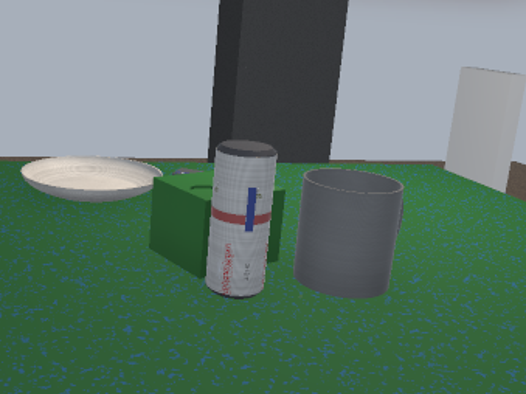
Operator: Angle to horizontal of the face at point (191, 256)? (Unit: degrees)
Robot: 90°
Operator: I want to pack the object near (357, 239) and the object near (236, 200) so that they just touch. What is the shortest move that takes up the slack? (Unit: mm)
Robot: 41 millimeters
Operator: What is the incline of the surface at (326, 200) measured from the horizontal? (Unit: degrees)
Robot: 90°
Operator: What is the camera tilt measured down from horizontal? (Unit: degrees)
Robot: 15°
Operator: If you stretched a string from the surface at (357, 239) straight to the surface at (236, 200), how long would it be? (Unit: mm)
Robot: 119 millimeters
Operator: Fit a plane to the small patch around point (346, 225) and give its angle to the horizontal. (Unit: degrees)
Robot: 90°
